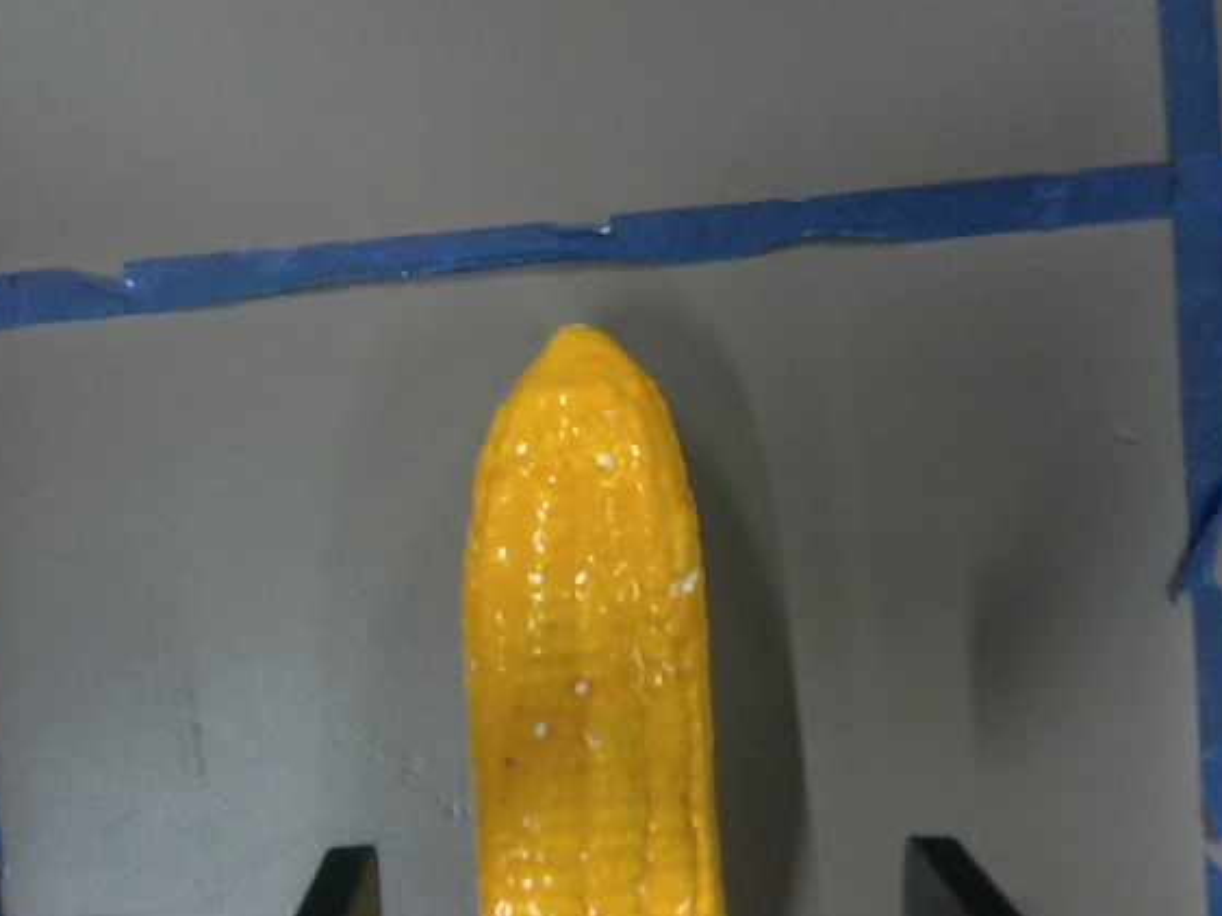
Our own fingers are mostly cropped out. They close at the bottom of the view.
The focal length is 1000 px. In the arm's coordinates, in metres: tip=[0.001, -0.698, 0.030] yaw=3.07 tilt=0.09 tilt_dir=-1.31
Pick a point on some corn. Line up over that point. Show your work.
Corn: pixel (584, 611)
Going straight down, the gripper lands at: (638, 884)
Gap right in the image ≈ -0.008 m
Gap up in the image ≈ 0.045 m
Image right, in the arm's axes = (cos(yaw), sin(yaw)) = (cos(3.07), sin(3.07)) = (-0.997, 0.072)
Image up, in the arm's axes = (-sin(yaw), cos(yaw)) = (-0.072, -0.997)
Move = gap right · image right + gap up · image up = -0.008 · (-0.997, 0.072) + 0.045 · (-0.072, -0.997) = (0.005, -0.045) m
Target = tip + move = (0.001, -0.698) + (0.005, -0.045) = (0.006, -0.743) m
Length of the move = √(0.005² + (-0.045)²) = 0.045 m
Already lined up (within 0.02 m)? 0.045 ≥ 0.02, so no
